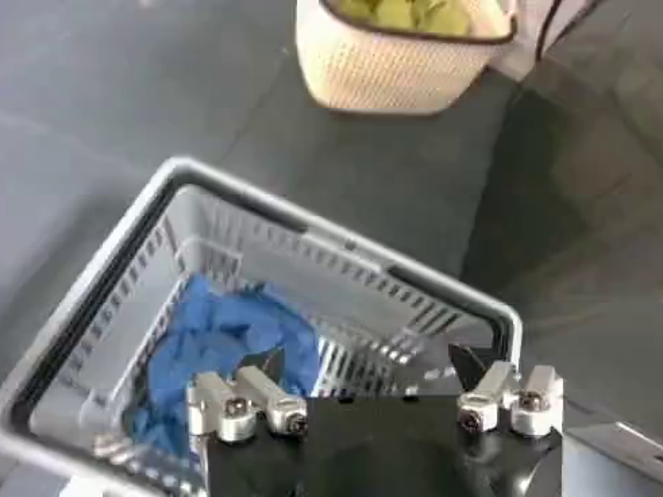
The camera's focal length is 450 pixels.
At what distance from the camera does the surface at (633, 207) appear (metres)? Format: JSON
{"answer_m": 0.444}
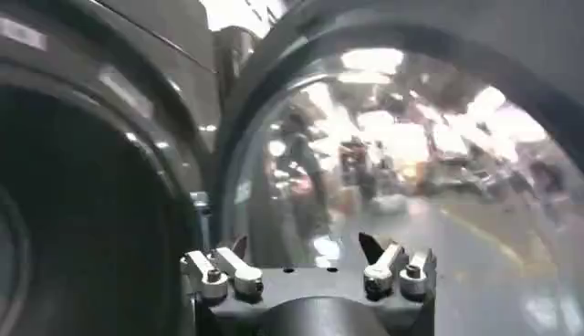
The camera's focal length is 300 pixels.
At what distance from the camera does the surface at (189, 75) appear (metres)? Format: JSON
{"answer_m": 0.507}
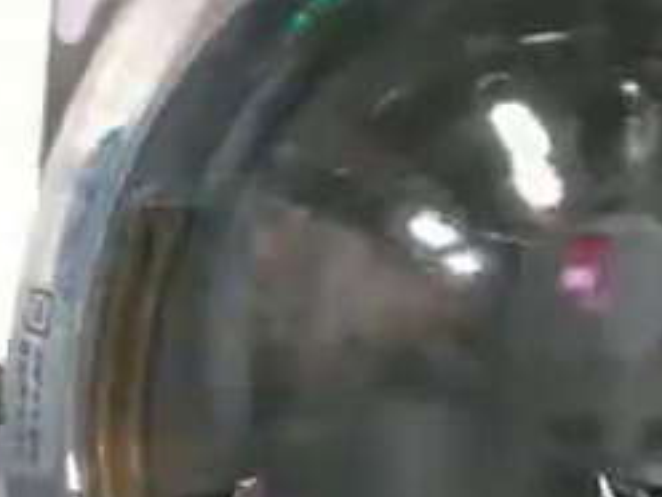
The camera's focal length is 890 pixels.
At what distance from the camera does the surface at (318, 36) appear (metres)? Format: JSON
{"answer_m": 0.417}
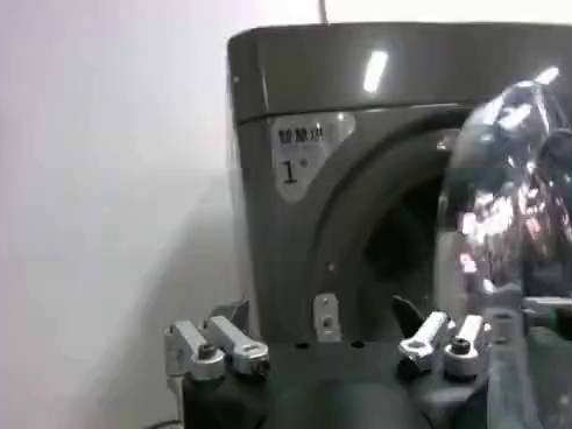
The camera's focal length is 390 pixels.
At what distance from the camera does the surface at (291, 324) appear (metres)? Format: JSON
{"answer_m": 0.535}
